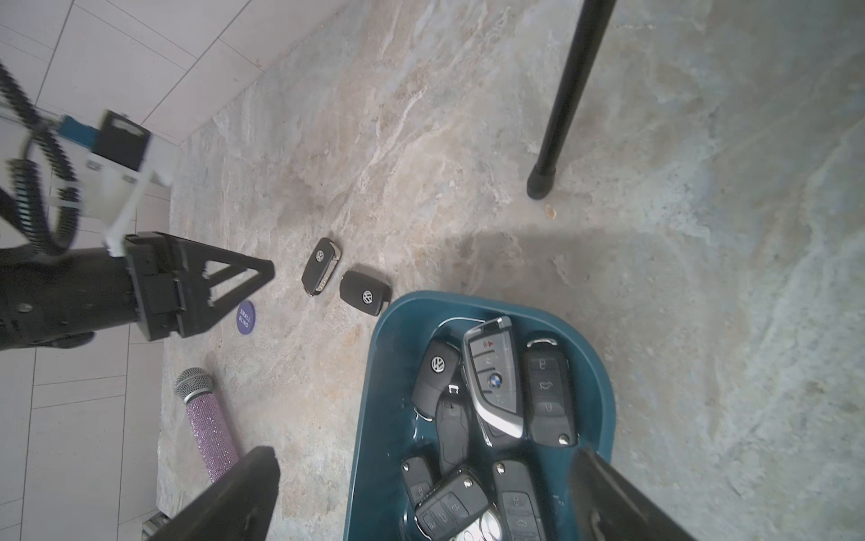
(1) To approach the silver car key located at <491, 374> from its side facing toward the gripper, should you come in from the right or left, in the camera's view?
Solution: Left.
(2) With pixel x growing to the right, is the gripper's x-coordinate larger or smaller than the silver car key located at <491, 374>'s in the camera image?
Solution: Smaller.
